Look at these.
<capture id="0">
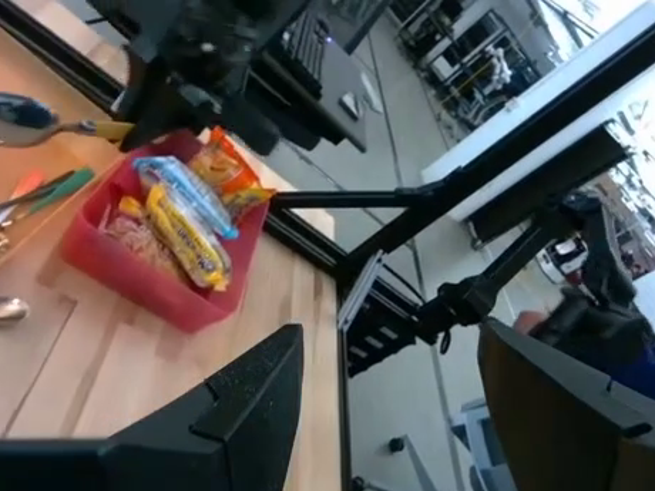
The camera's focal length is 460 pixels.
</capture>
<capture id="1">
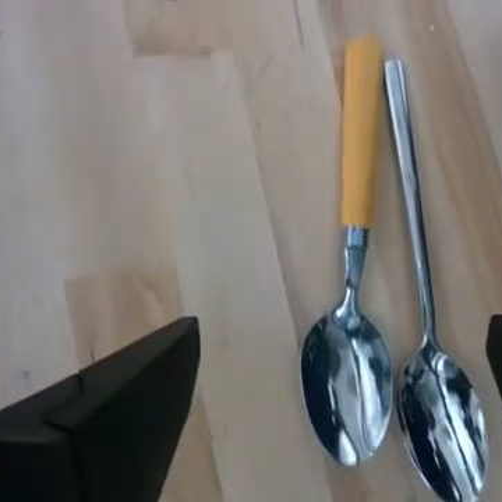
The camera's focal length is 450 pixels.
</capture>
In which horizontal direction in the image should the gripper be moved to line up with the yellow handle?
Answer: right
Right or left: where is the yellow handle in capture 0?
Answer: left
